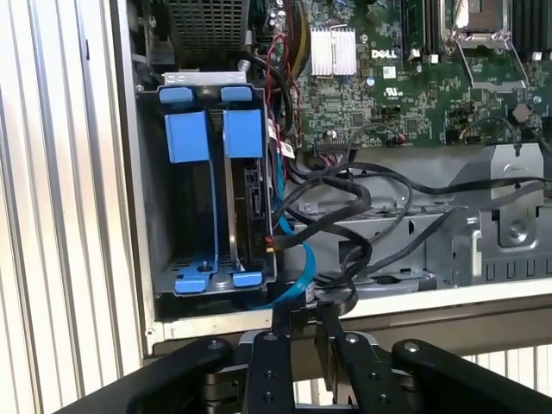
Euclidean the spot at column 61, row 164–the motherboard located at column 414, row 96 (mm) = 351
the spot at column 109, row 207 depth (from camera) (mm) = 324
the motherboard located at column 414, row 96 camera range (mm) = 349
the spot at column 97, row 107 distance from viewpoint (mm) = 318
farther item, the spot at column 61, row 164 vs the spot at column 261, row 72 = spot at column 61, row 164
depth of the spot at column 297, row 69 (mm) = 271
